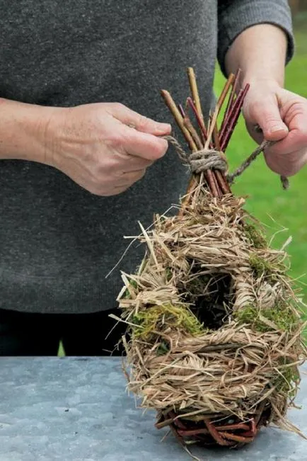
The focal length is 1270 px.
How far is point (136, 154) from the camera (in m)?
0.977
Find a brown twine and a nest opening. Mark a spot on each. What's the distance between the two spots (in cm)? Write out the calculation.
Brown twine: pixel (218, 160), depth ≈ 101.5 cm
Nest opening: pixel (210, 297), depth ≈ 101.4 cm
Difference across the image ≈ 11.0 cm
Depth difference = 101.5 − 101.4 = 0.1 cm
Total distance = √(difference across the image² + depth difference²) = √(11.0² + 0.1²) = 11.0 cm
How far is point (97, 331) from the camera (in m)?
1.218
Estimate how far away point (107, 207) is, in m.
1.159
